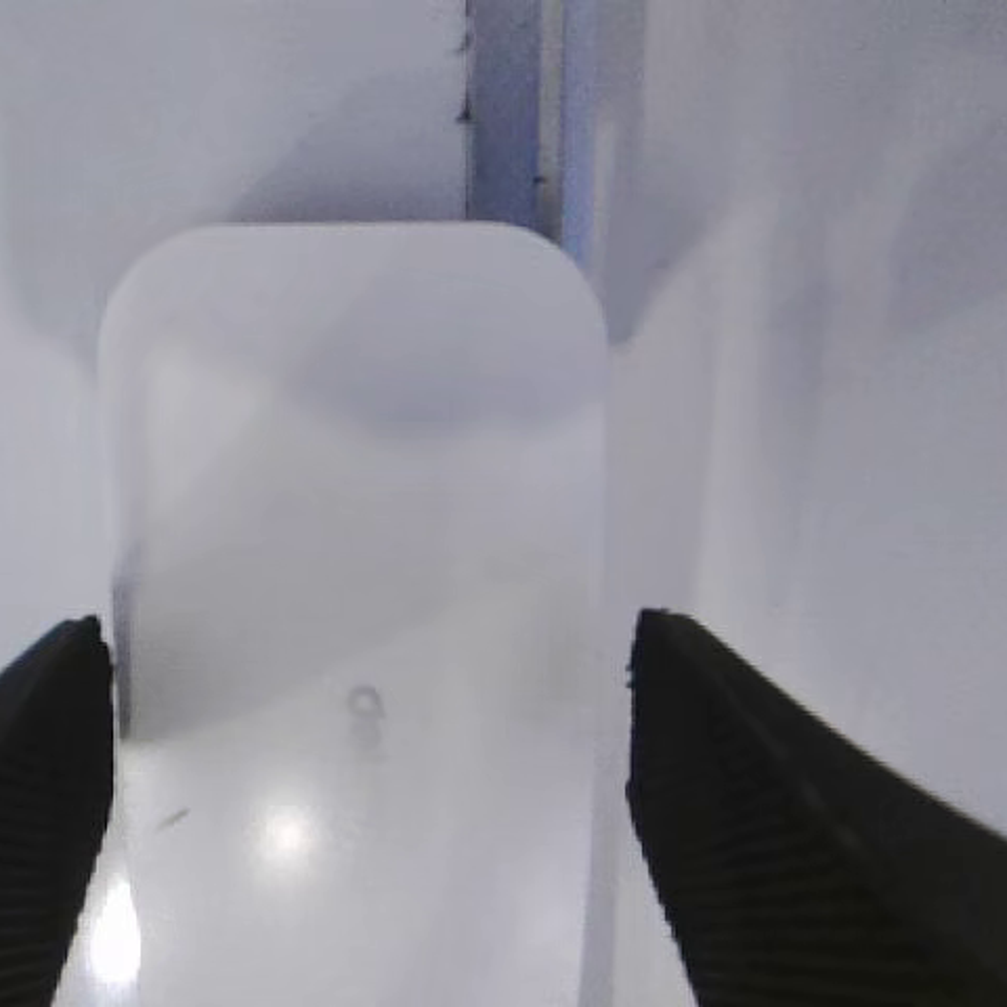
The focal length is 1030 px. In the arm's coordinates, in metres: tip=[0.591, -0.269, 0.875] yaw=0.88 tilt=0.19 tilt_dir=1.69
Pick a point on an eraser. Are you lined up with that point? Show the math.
Eraser: pixel (355, 485)
Where the gripper would land: (356, 634)
Gap right in the picture ≈ 0.000 m
Gap up in the picture ≈ 0.020 m
Picture right, in the arm's axes = (cos(yaw), sin(yaw)) = (cos(0.88), sin(0.88)) = (0.637, 0.771)
Picture up, in the arm's axes = (-sin(yaw), cos(yaw)) = (-0.771, 0.637)
Move = gap right * picture right + gap up * picture up = 0.000 * (0.637, 0.771) + 0.020 * (-0.771, 0.637) = (-0.015, 0.013) m
Target = tip + move = (0.591, -0.269) + (-0.015, 0.013) = (0.576, -0.256) m
Length of the move = sqrt((-0.015)^2 + 0.013^2) = 0.01985 m
Lined up (within 0.02 m)? 0.01985 < 0.02, so yes
